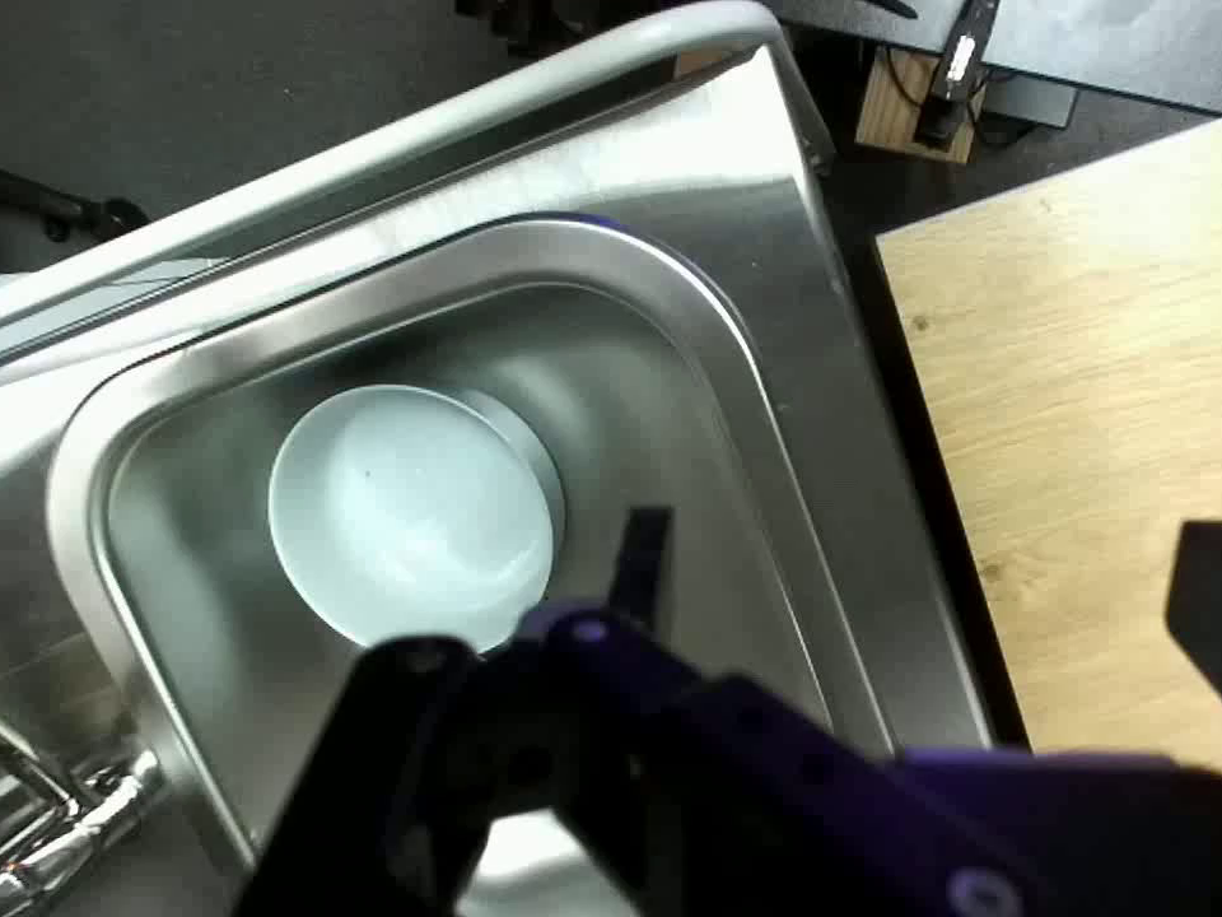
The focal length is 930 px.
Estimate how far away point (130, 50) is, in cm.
135.6
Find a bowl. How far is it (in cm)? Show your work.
Location: (410, 516)
Edge pixels: (267, 512), (558, 521)
Apparent size = √((558 − 267)² + (521 − 512)²) = 291 px
True size ≈ 17.3 cm
Depth = focal length × true size ÷ apparent size = 930 × 17.3 ÷ 291 = 55.3 cm
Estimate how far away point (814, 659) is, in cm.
45.0
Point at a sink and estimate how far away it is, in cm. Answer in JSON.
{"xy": [639, 383], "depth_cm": 57.8}
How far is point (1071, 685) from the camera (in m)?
0.442
